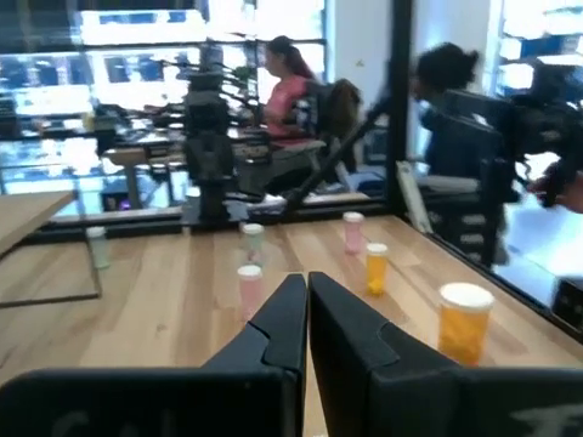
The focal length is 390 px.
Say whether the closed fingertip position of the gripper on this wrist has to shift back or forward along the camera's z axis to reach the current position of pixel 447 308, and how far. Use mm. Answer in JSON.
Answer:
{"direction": "forward", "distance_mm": 258}

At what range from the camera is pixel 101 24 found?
339.0 centimetres

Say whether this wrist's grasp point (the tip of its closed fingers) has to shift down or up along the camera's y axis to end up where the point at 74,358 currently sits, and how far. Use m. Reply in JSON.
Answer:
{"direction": "down", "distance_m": 0.123}

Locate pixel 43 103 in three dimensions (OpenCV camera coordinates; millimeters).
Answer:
(-2267, -1047, 3440)

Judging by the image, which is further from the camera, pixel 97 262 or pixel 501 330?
pixel 97 262

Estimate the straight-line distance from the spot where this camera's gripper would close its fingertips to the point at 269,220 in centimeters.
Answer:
67.4

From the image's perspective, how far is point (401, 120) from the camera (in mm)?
770

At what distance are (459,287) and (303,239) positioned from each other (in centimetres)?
35.0

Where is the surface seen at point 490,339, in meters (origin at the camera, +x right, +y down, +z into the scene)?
(0.202, 0.123, 0.410)

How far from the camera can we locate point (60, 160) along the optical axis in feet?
11.684

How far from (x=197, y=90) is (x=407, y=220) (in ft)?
1.524

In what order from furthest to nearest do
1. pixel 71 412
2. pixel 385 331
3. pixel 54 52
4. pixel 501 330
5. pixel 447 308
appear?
1. pixel 54 52
2. pixel 501 330
3. pixel 447 308
4. pixel 385 331
5. pixel 71 412

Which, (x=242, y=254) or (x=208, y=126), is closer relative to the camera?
(x=208, y=126)

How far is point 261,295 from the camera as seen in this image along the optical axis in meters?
0.474

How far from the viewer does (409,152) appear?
791 mm

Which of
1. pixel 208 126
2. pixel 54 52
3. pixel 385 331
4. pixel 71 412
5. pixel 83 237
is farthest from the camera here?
pixel 54 52

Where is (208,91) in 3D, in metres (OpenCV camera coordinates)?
(-0.127, -0.192, 0.589)

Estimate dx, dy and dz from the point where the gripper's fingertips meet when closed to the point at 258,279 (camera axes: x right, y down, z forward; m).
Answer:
(-0.044, 0.052, 0.350)

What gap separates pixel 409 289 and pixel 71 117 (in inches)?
149.95

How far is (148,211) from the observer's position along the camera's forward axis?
2.743 feet

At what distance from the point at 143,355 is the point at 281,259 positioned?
10.92 inches

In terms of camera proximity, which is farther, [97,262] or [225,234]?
[225,234]

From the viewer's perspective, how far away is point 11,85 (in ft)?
11.023

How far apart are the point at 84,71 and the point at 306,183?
138.03 inches

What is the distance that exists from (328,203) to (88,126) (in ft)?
11.192

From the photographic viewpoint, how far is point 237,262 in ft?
2.000

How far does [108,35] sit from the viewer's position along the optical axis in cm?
342.0
